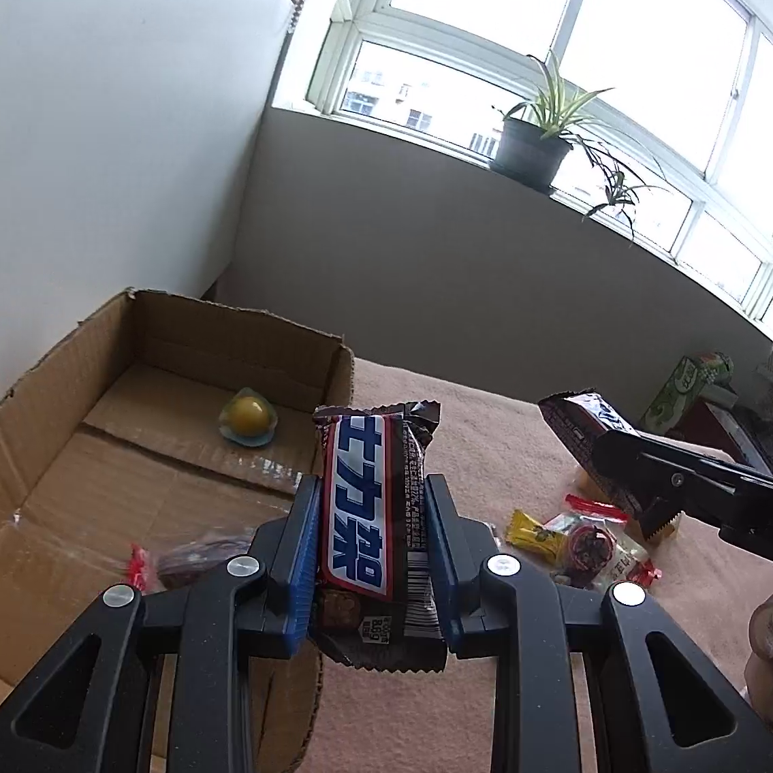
> The cardboard box at 106,449 sits toward which compass direction, west or east, if this photo was taken with the camera level and looking north?
(a) west
(b) east
a
> If the hand sits mid-frame, which side of it, right or left, has less room to spare because of the cardboard box at 106,449?
(a) left
(b) right
a
